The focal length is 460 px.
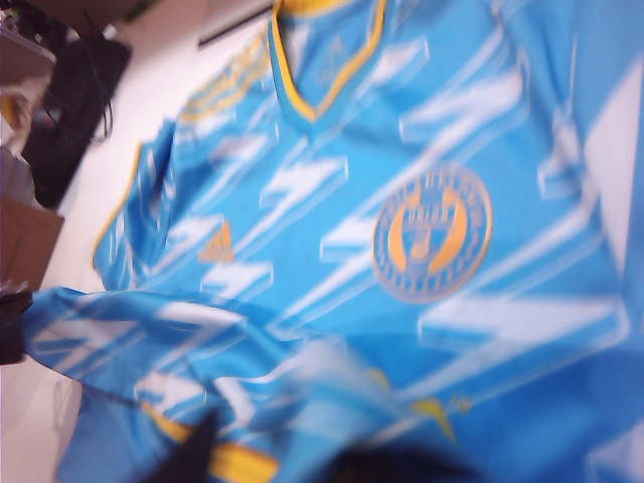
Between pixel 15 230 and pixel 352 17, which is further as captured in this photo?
pixel 15 230

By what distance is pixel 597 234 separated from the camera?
7.45 inches

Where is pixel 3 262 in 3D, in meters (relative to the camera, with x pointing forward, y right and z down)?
(0.653, -0.461, 0.031)

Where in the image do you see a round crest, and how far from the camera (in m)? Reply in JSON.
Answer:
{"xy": [432, 234], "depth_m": 0.242}

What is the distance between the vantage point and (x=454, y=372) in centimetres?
21.1

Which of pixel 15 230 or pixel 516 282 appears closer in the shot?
pixel 516 282

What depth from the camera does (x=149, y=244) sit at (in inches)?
17.84

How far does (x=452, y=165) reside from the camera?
249mm

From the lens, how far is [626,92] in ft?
0.656

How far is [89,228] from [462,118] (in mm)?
540

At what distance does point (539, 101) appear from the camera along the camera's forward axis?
0.742ft

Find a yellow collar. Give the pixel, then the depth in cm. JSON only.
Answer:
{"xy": [322, 70], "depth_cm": 35.9}

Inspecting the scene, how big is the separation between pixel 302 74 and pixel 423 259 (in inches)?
8.31

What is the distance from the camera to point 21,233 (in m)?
0.668

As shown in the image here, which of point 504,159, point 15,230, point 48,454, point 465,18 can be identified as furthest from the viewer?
point 15,230

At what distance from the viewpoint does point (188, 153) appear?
46.3cm

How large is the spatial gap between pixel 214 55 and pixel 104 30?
1.391 ft

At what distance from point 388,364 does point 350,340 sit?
0.029 m

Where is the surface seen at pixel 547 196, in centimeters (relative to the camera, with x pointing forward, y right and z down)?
(20.7, 9.9, -2.0)
